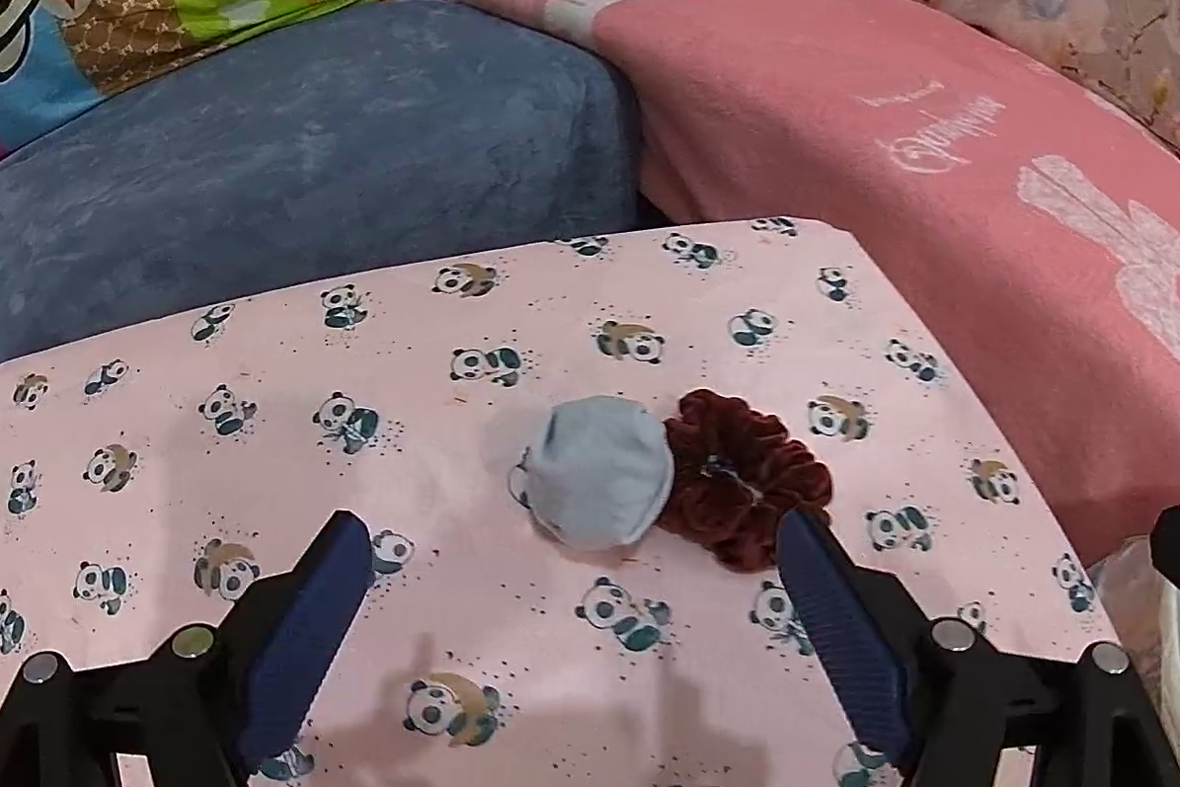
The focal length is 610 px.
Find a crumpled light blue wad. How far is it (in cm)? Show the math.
Pixel: (594, 472)
Endpoints: (537, 437), (662, 508)
Span in pixels = √((662 - 537)² + (508 - 437)²) = 144 px
Actual span ≈ 5.3 cm
Depth = focal length · actual span / span in pixels = 610 · 5.3 / 144 = 22.5 cm
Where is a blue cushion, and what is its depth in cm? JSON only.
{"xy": [286, 167], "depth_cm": 43.7}
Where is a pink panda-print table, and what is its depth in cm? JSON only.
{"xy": [464, 742], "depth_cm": 18.6}
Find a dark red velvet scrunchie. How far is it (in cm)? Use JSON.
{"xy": [745, 478], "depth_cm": 24.7}
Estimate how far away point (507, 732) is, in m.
0.19
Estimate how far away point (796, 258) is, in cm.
37.4
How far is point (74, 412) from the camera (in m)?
0.26
